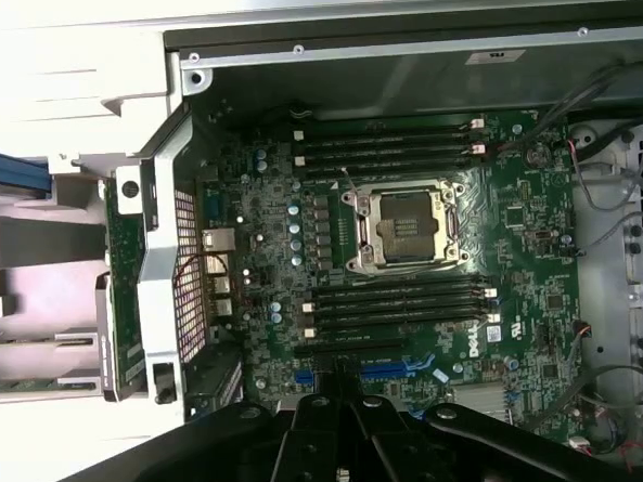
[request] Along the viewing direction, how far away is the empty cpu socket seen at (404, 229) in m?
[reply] 0.355 metres.
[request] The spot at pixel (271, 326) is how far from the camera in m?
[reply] 0.356 metres.
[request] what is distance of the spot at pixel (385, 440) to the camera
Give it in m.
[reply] 0.089 metres.
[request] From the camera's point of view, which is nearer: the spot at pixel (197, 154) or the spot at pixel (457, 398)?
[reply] The spot at pixel (197, 154).
